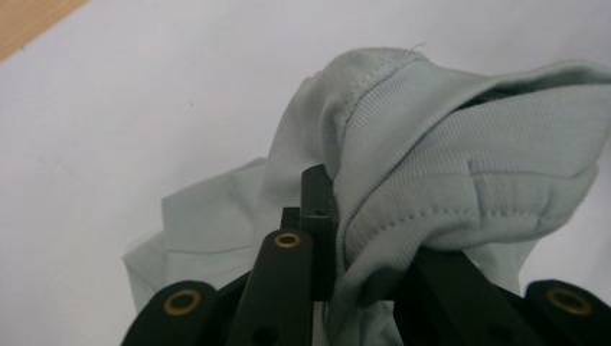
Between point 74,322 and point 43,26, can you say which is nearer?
point 74,322

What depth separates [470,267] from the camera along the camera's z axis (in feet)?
0.21

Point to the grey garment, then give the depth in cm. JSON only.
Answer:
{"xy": [447, 166], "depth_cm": 7.3}

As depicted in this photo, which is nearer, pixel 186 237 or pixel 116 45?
pixel 186 237

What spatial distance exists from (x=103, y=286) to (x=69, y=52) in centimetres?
19.7

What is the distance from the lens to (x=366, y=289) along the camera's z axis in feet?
0.25

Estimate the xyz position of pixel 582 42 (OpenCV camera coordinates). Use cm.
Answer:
(24.2, -11.4, 27.2)

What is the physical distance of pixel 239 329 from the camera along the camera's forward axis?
49 millimetres

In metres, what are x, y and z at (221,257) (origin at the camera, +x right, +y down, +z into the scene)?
(-0.059, 0.059, 0.220)

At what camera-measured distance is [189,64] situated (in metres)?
0.26

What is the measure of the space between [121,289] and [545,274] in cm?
28.9

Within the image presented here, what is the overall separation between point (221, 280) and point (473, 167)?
0.617ft

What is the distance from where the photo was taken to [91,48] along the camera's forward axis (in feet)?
0.87

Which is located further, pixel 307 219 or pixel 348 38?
pixel 348 38

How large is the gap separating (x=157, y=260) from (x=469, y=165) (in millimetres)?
210

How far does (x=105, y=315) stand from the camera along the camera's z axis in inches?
8.06

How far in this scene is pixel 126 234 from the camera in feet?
0.72

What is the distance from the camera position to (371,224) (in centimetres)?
7.7
